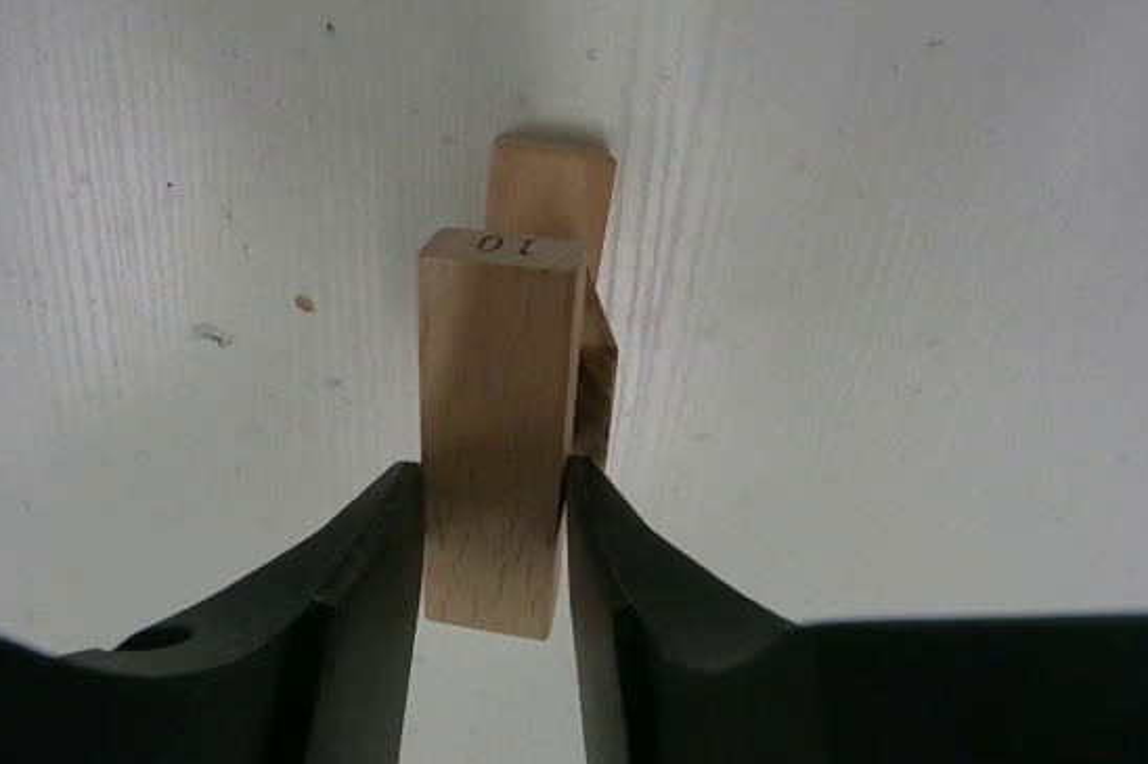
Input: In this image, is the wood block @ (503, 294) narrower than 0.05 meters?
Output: yes
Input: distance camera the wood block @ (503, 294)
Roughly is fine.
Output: 0.13 meters
